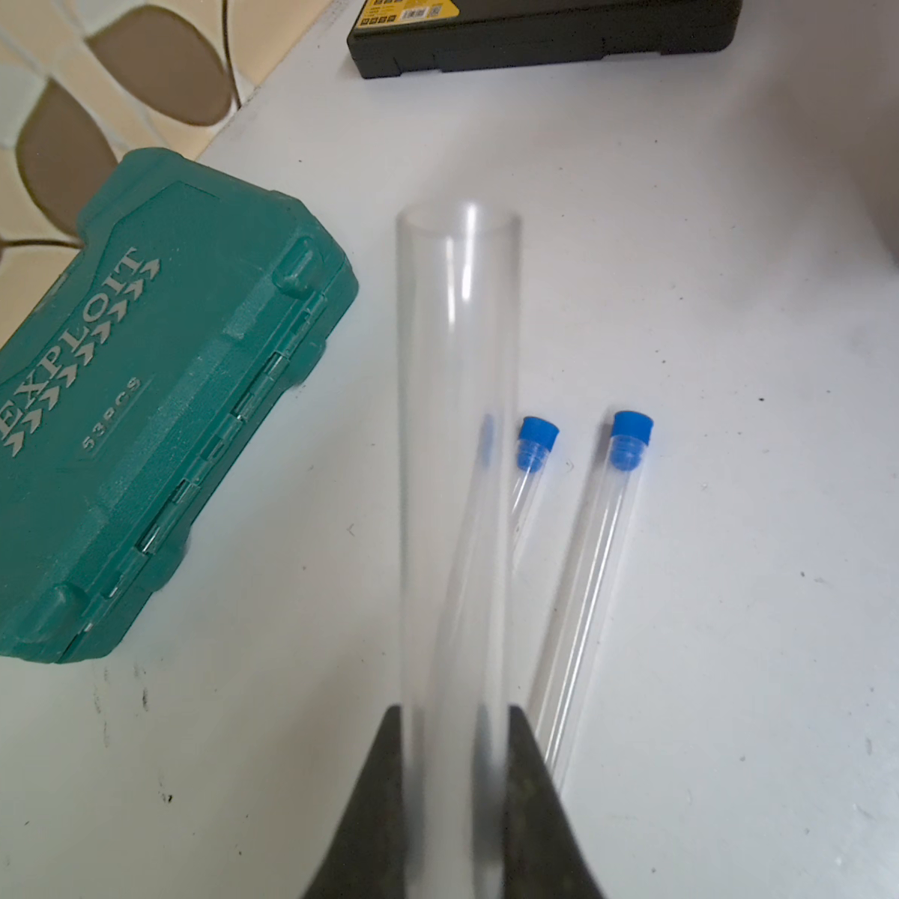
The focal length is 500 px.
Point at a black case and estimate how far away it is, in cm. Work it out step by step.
Pixel: (499, 32)
Edge pixels: (347, 39), (732, 39)
Span in pixels = 732 - 347 = 385 px
Real span ≈ 23.7 cm
Distance from the camera = focal length × real span / span in pixels = 500 × 23.7 / 385 = 30.8 cm
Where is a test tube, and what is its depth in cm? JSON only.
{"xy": [574, 631], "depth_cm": 19.4}
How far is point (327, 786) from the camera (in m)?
0.201
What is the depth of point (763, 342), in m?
0.211
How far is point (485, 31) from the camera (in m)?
0.306
